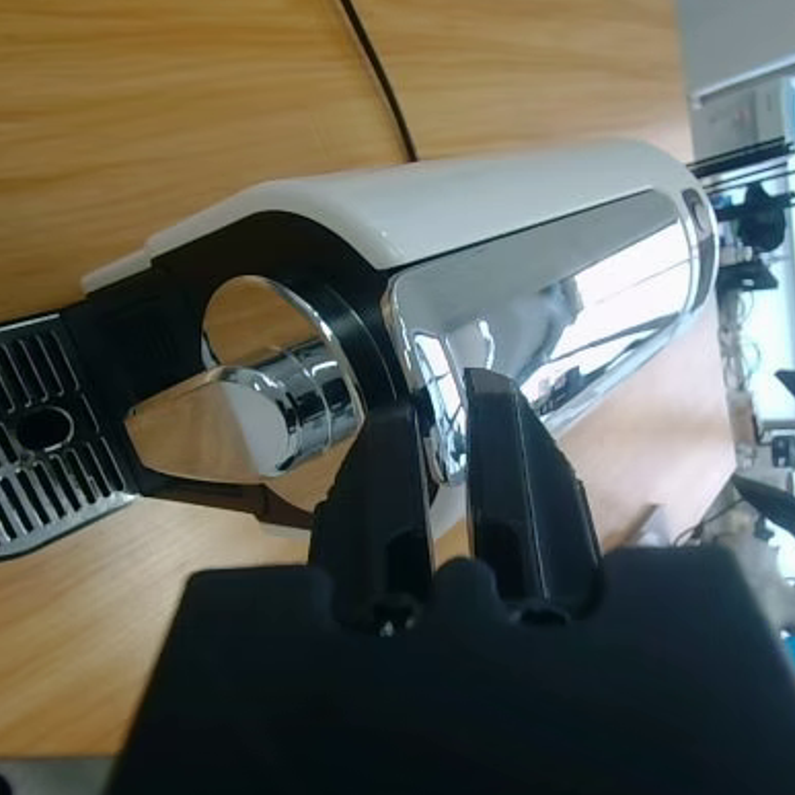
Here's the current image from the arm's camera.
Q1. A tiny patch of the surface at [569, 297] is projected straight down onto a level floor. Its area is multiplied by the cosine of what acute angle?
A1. 3 deg

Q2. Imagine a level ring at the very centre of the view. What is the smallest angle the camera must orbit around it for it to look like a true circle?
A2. 44 deg

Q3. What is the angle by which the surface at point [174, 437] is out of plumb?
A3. 9 deg

